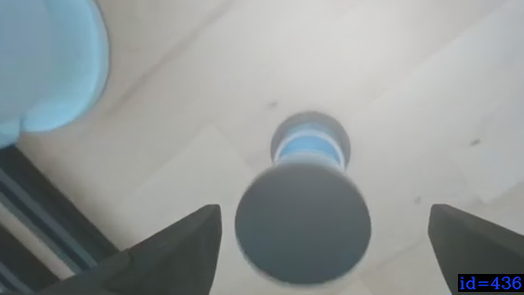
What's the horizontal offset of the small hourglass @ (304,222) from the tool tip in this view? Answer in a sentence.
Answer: To be in line with the small hourglass @ (304,222), the fingertips should slide 0.006 m left.
